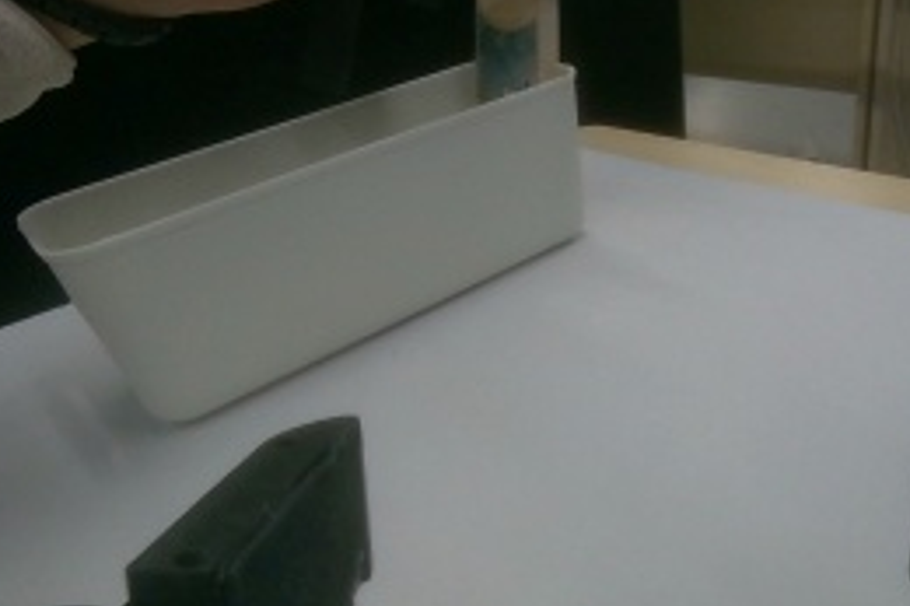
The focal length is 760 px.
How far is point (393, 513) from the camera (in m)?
0.290
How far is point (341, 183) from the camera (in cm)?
34.9
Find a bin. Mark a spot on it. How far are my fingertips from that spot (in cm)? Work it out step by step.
Where the fingertips would meet: at (633, 454), depth: about 11.2 cm
Bin: at (320, 253), depth: about 35.6 cm
Forward = object depth - fingertip depth = 35.6 - 11.2 = 24.4 cm
Right of the fingertips: about -12.7 cm
Down from the fingertips: about -7.9 cm
Total distance = sqrt(forward^2 + right^2 + down^2) = sqrt(24.4^2 + (-12.7)^2 + (-7.9)^2) = 28.6 cm
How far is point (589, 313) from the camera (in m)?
0.388
